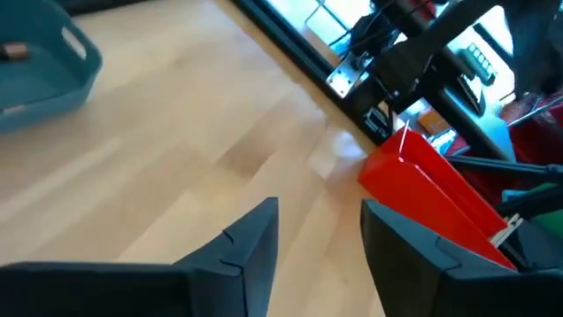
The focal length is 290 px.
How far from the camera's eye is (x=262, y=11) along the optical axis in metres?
0.590

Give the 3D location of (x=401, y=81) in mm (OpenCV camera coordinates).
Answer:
(216, -140, 514)

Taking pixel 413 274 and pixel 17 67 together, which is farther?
pixel 17 67

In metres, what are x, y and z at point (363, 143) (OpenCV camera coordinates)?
(0.162, -0.029, 0.565)

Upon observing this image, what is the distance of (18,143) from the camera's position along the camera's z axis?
0.823 ft

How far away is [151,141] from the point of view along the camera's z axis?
321mm

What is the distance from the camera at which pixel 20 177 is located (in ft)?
0.788

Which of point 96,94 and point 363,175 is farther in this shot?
point 363,175

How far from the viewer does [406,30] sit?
69.1 cm

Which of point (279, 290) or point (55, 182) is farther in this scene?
point (279, 290)

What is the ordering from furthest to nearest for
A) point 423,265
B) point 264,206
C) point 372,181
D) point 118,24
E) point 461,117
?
point 461,117 > point 372,181 > point 118,24 > point 264,206 > point 423,265

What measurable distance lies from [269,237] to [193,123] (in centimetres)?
30.5

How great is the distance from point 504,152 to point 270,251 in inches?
41.08

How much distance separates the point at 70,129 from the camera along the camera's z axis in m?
0.280

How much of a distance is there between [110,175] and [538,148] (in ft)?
7.510

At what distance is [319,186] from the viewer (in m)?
0.437

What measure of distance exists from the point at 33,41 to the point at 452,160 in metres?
0.649

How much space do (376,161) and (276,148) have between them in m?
0.179

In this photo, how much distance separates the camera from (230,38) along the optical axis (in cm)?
49.3

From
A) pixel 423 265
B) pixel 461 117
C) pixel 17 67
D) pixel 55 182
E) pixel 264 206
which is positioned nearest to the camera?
pixel 423 265

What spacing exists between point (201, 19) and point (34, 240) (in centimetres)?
39.0

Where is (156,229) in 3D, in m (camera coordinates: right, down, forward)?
(-0.122, 0.069, 0.278)

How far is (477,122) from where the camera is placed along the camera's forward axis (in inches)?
34.13
